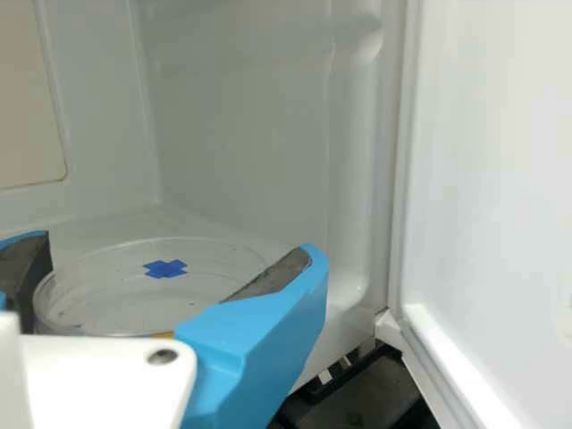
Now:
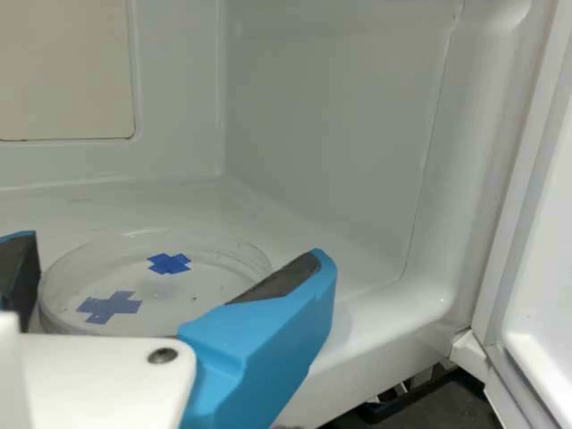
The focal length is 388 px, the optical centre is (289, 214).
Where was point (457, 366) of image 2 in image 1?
[382, 342]
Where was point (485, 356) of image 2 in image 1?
[400, 328]
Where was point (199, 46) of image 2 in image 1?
[121, 83]
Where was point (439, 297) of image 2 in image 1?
[356, 284]
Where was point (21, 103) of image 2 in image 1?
out of view
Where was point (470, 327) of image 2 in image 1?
[387, 307]
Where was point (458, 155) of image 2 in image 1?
[349, 164]
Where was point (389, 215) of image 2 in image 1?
[308, 221]
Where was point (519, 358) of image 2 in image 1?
[414, 325]
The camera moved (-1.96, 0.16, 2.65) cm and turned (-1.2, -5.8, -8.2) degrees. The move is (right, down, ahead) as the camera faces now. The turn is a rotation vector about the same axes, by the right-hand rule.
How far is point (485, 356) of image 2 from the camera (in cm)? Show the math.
In image 1: (400, 328)
Lens distortion: small
Corrected for the turn = (400, 328) rotated by (1.2, 5.8, 8.2) degrees = (425, 341)
Parallax in x = 425 - 485 = -60 px
Pixels from centre = 425 - 289 = 136 px
Depth = (focal length * move right - pixels from centre * move ahead) / parallax = (388 * (-1.96) - 136 * 2.65) / (-60) = (-760.48 - 360.4) / (-60) = -1120.88 / (-60) = 18.7 cm
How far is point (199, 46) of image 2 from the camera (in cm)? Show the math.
In image 1: (121, 83)
Lens distortion: small
Corrected for the turn = (121, 83) rotated by (1.2, 5.8, 8.2) degrees = (185, 59)
Parallax in x = 185 - 199 = -14 px
Pixels from centre = 185 - 289 = -104 px
Depth = (focal length * move right - pixels from centre * move ahead) / parallax = (388 * (-1.96) - (-104) * 2.65) / (-14) = (-760.48 - (-275.6)) / (-14) = -484.88 / (-14) = 34.6 cm
